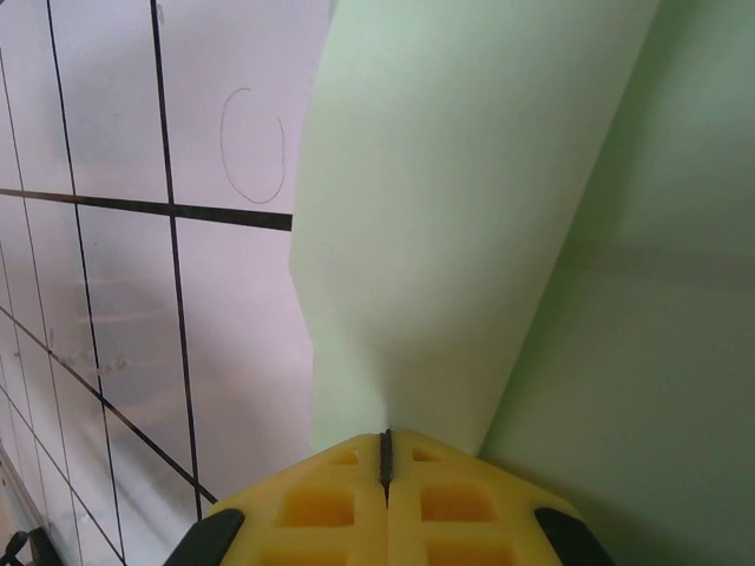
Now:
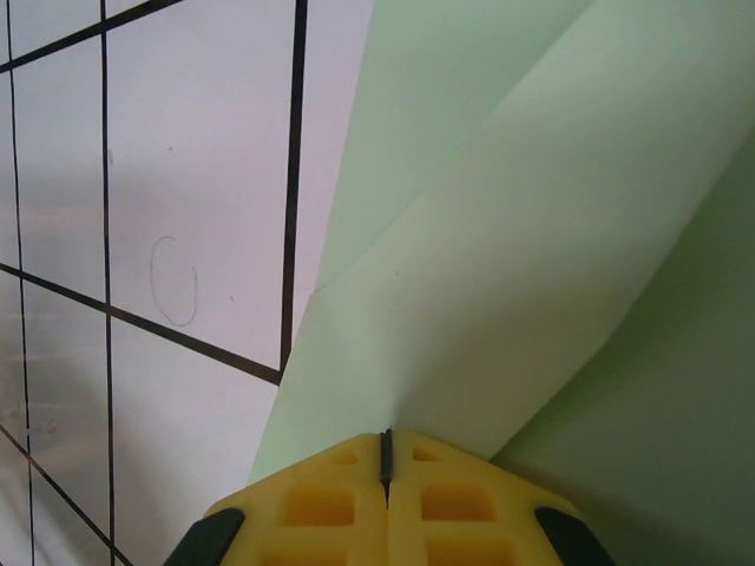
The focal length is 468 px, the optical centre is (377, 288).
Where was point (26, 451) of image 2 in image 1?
[99, 393]
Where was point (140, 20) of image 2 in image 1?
out of view
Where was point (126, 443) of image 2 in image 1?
[205, 368]
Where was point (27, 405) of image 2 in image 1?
[95, 343]
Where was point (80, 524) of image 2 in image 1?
[161, 464]
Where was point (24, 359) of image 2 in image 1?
[86, 294]
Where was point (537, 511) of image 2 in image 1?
on the gripper
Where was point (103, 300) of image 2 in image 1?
[165, 199]
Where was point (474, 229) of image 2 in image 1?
out of view
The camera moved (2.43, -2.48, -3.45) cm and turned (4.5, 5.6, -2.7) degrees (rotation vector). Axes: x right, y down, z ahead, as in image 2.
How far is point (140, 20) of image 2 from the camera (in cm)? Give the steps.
In image 1: out of view, so can't triangulate
Depth by eye ≈ 14.5 cm
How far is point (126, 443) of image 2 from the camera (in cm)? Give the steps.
In image 1: (205, 368)
Lens distortion: small
Corrected for the turn = (205, 368) rotated by (-4.5, -5.6, 2.7) degrees = (143, 401)
Disparity in y = 401 - 443 = -42 px
Pixels from centre = 401 - 288 = 113 px
Depth = (focal length · move down - pixels from centre · move ahead) / disparity = (468 · (-2.48) - 113 · (-3.45)) / (-42) = (-1160.64 - (-389.85)) / (-42) = -770.79 / (-42) = 18.4 cm
